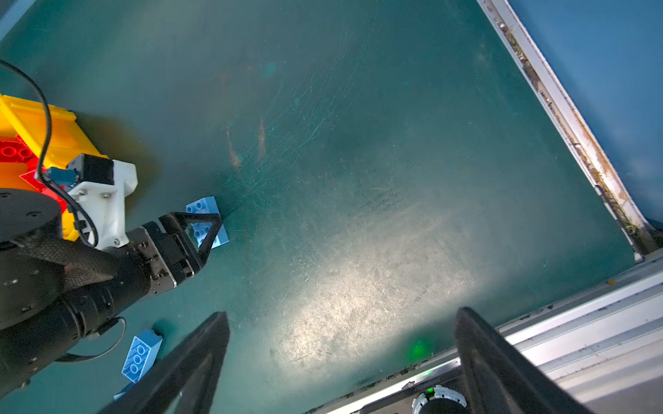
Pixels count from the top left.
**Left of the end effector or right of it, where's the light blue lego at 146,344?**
left

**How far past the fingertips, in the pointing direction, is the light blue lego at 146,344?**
151 millimetres

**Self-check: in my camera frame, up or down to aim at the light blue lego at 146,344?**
down

